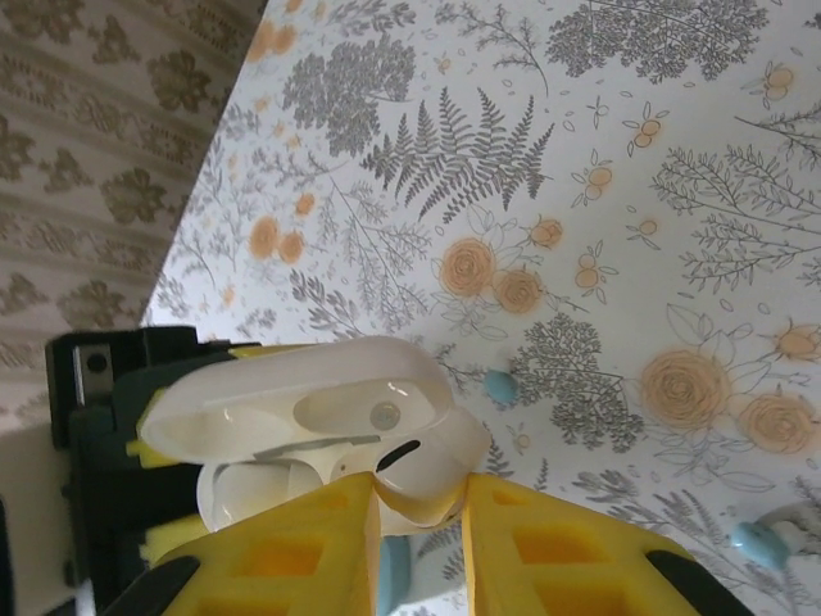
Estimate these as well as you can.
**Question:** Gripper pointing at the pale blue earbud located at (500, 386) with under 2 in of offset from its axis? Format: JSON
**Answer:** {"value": false}

